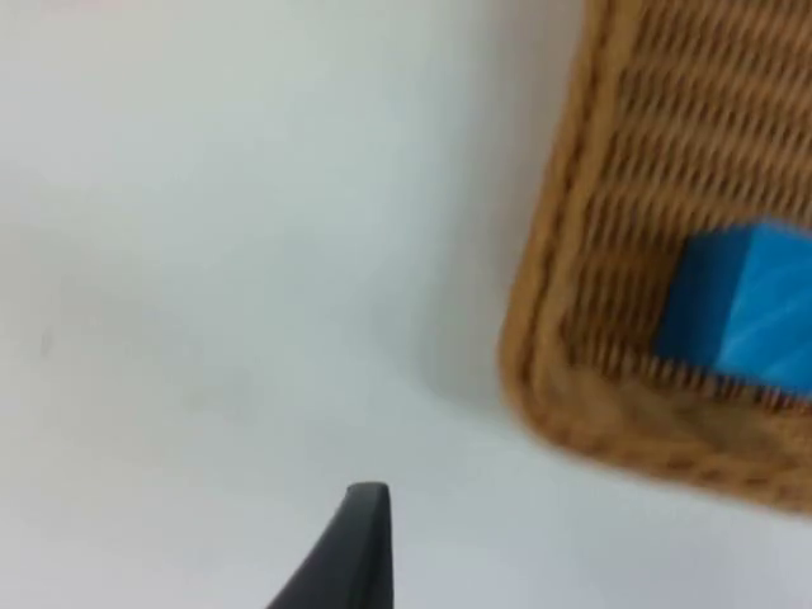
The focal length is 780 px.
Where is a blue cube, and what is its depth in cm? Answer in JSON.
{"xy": [737, 320], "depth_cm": 25.6}
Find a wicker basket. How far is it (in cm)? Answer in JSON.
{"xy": [683, 140], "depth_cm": 29.4}
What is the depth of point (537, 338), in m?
0.243
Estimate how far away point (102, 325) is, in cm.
29.4
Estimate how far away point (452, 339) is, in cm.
30.1
